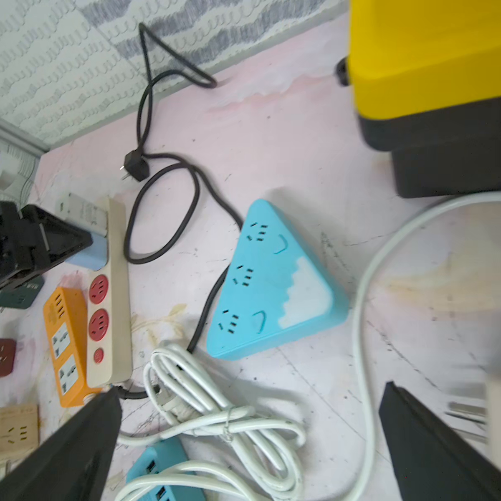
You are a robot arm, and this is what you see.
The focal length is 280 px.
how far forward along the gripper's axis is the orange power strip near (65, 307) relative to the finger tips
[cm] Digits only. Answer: 25.7
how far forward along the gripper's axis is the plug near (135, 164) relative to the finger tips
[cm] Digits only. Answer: 36.1
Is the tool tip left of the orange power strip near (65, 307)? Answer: No
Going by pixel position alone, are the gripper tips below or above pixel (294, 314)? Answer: Below
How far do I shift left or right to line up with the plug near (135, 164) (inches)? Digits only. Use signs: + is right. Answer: -6.7
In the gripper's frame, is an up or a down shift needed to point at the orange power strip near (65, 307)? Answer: down
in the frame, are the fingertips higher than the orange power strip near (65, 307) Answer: No
